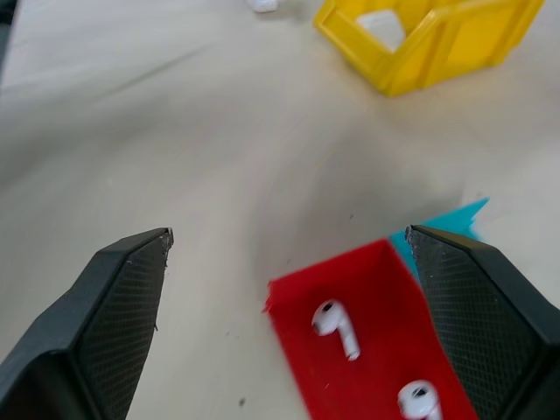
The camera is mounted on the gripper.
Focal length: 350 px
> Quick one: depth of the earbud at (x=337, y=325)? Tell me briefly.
That's 0.194 m.
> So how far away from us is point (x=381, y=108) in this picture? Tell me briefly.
Maybe 0.334 m.
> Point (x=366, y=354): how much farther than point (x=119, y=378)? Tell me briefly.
Roughly 0.125 m.
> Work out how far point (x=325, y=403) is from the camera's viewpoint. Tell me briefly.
Looks like 0.179 m.
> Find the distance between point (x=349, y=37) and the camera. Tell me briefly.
Around 0.336 m.
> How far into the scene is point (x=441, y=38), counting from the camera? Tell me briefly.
Looks like 0.299 m.
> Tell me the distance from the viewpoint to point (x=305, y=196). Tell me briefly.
About 0.273 m.
